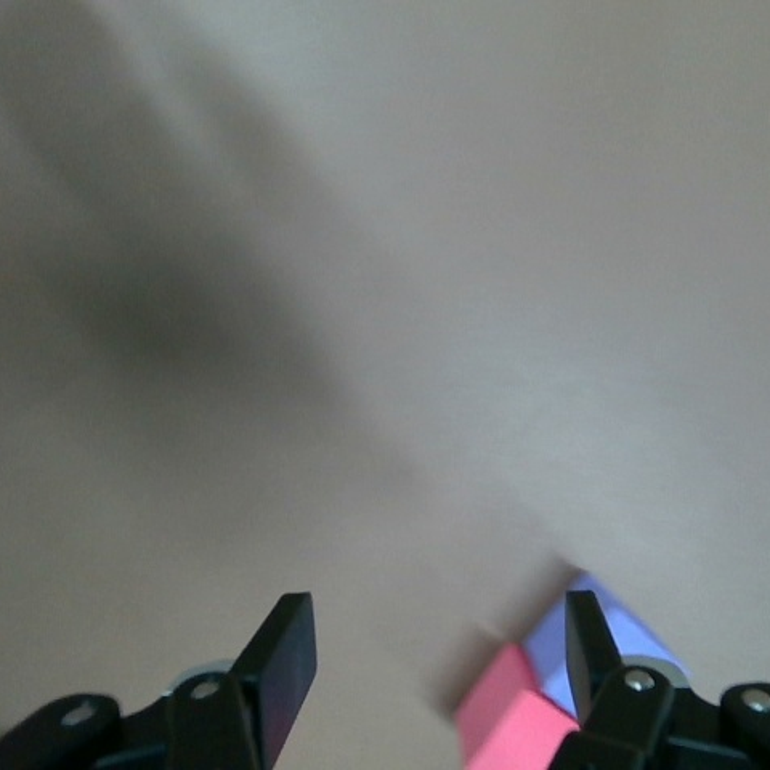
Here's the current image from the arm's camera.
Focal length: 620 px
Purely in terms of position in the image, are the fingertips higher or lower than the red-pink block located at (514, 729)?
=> Higher.
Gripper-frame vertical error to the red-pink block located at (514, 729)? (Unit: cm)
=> 14.6 cm down.
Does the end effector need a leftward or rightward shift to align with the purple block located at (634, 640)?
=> Right.
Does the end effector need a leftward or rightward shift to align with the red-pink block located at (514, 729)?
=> Right.
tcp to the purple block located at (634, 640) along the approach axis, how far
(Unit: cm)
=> Around 17.2 cm.
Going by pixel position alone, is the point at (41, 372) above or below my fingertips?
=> Above.
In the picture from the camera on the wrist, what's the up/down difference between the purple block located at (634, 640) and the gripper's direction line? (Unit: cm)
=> 10.4 cm down.
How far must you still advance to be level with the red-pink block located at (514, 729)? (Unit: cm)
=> Around 15.7 cm.
